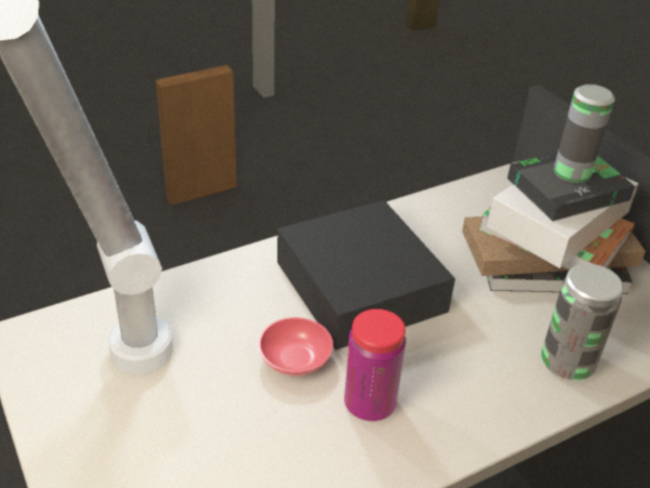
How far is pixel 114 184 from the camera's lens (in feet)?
3.00

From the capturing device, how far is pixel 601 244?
1.20 metres

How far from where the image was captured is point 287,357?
3.644 feet

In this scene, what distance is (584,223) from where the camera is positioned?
3.769ft

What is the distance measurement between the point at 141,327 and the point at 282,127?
1.92 meters

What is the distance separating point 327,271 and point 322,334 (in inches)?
3.64

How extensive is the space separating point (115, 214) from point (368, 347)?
13.00 inches

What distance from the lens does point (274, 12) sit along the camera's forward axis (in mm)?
2841

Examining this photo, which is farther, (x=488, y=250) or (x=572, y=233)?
(x=488, y=250)

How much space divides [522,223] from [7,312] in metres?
1.48

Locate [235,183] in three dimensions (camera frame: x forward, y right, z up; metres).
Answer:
(2.579, -0.285, 0.192)

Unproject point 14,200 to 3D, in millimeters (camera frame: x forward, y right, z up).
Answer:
(2490, -957, 133)

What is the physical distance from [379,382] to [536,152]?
2.167 ft

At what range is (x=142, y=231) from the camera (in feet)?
3.30

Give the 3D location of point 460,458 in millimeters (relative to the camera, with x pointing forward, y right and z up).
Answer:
(1004, 165, -261)

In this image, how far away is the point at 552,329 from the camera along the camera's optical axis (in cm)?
108.8

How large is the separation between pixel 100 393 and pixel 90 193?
0.977 feet

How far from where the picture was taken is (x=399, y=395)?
3.526ft

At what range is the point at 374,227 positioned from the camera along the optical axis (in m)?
1.24
